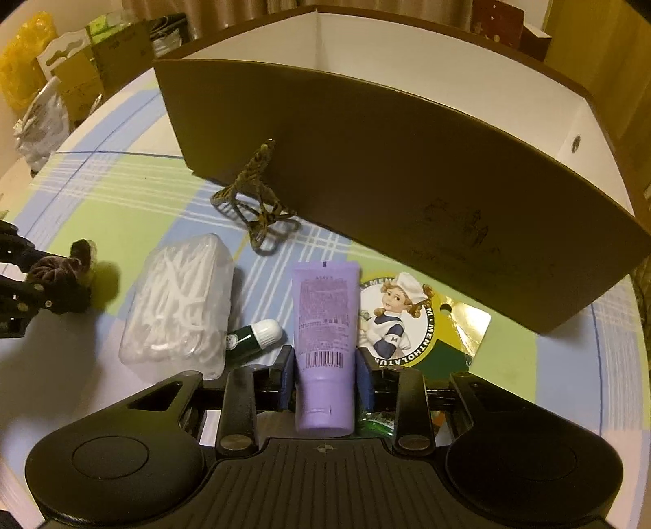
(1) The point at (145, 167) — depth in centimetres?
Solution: 26.7
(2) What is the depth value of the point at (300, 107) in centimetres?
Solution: 14.0
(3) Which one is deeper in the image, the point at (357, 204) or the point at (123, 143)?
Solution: point at (123, 143)
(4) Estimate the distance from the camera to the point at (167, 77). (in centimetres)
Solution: 16.2
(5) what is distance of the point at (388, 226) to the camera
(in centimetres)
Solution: 18.3
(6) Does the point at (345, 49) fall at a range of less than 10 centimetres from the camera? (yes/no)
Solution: No
